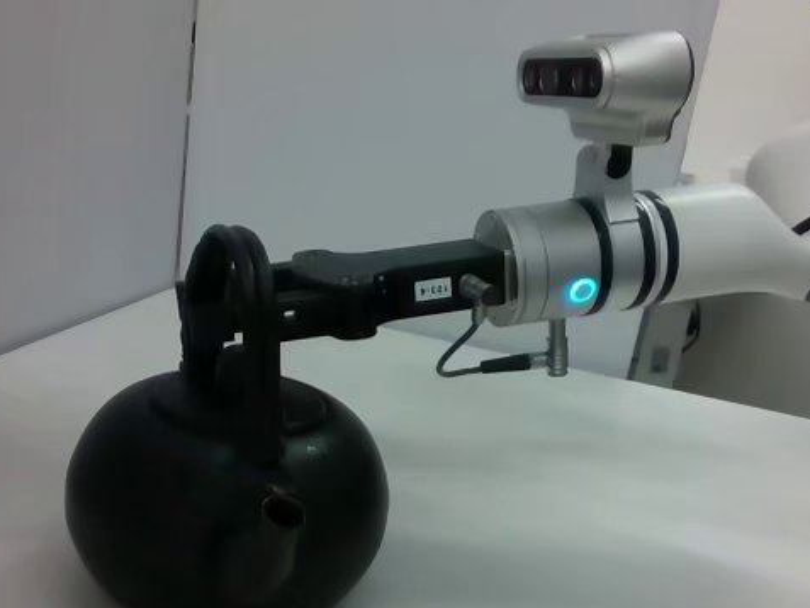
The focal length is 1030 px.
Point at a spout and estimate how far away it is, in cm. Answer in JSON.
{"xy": [260, 561], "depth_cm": 36.0}
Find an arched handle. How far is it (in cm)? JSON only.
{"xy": [230, 272], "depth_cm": 38.6}
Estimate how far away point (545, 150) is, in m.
0.791
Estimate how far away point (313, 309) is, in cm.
44.4
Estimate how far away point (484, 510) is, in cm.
55.5
